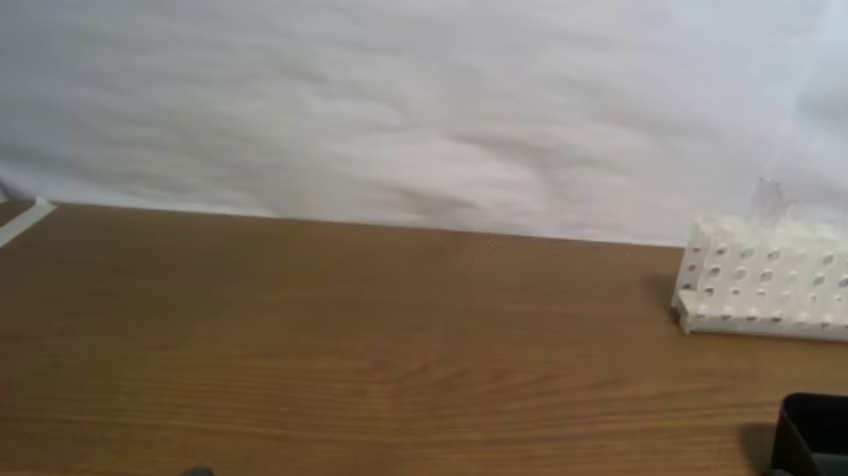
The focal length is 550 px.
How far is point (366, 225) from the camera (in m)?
0.645
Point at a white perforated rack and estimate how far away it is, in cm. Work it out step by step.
Location: (790, 279)
Opposite edges: (793, 335), (801, 223)
Apparent size = sqrt((801 - 793)**2 + (335 - 223)**2) = 112 px
True size ~ 9.7 cm
Distance = focal length * true size / apparent size = 550 * 9.7 / 112 = 47.6 cm
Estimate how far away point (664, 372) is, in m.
0.426
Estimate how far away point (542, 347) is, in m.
0.447
